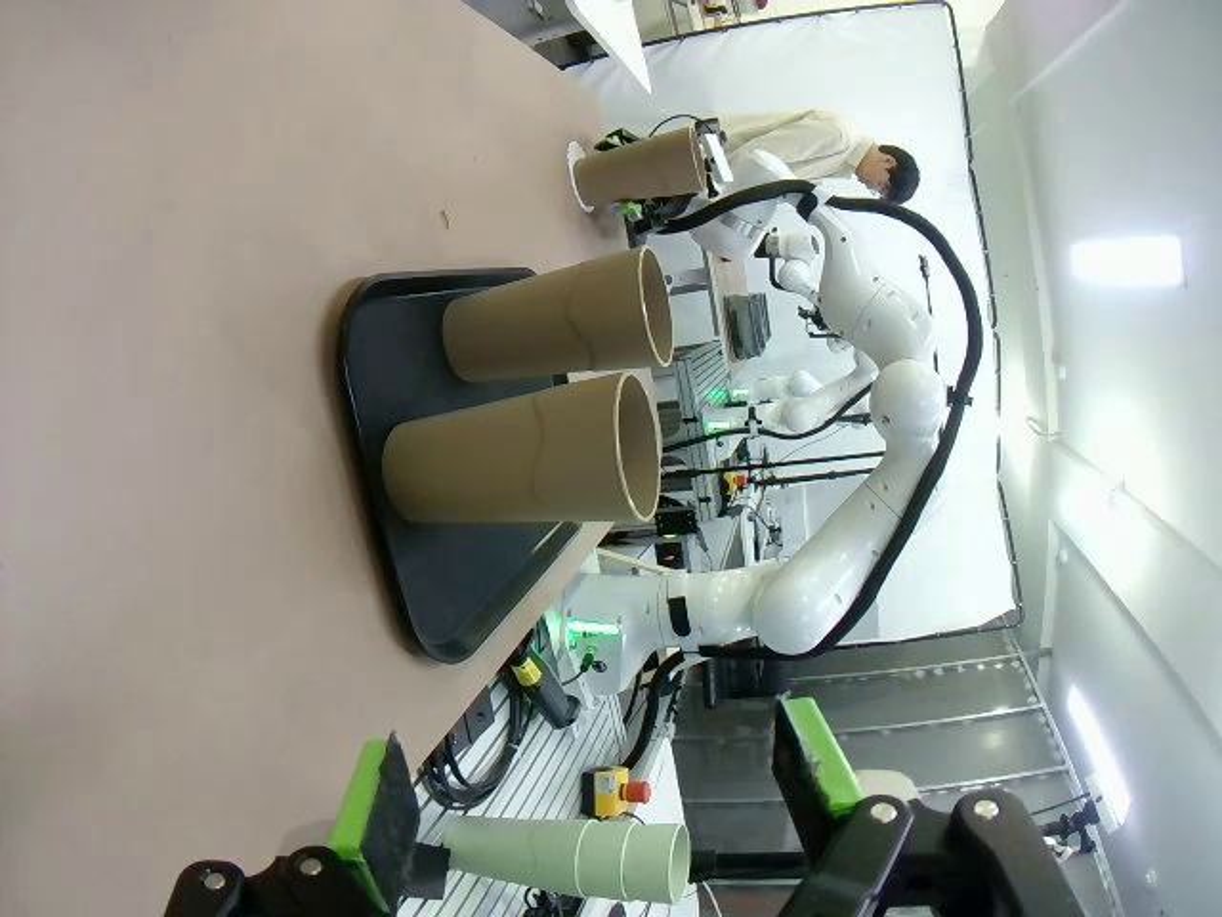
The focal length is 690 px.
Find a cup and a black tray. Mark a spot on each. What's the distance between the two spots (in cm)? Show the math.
Cup: at (592, 314), depth ≈ 45.3 cm
Black tray: at (455, 577), depth ≈ 48.8 cm
Difference in the image plane ≈ 20.6 cm
Depth difference = 48.8 - 45.3 = 3.5 cm
Distance = sqrt(difference in the image plane^2 + depth difference^2) = sqrt(20.6^2 + 3.5^2) = 20.9 cm
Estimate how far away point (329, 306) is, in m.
0.380
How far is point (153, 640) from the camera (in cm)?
24.7
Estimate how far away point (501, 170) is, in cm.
61.9
